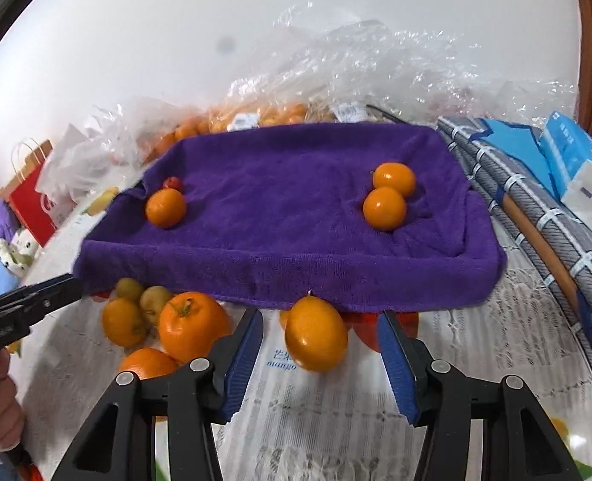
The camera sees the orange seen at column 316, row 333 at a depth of 0.12 meters.
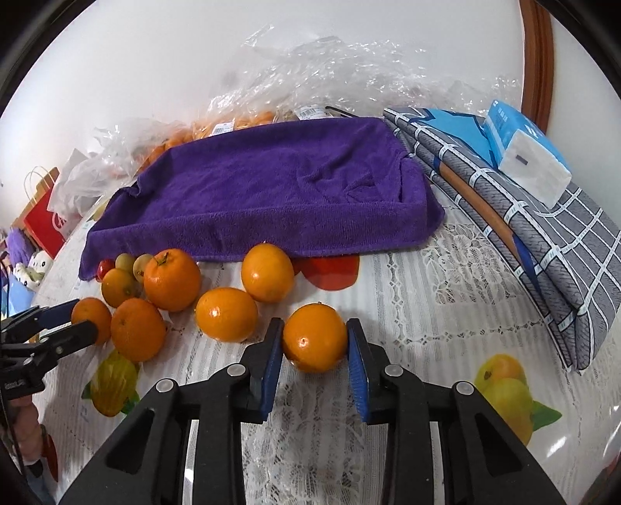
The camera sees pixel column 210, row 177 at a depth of 0.26 meters.
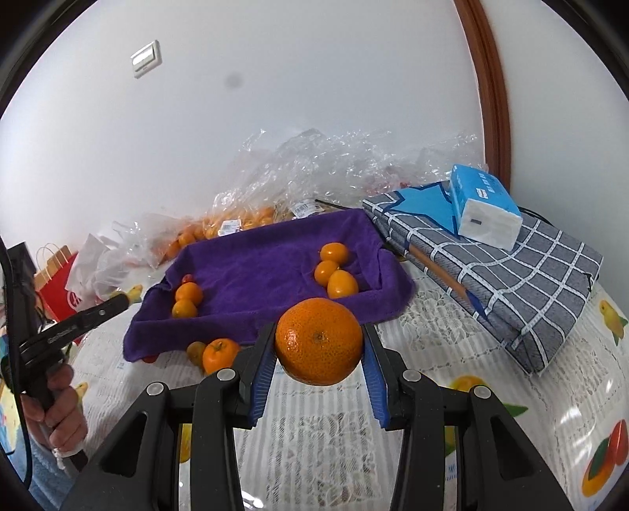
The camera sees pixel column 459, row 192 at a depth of 0.29 meters.
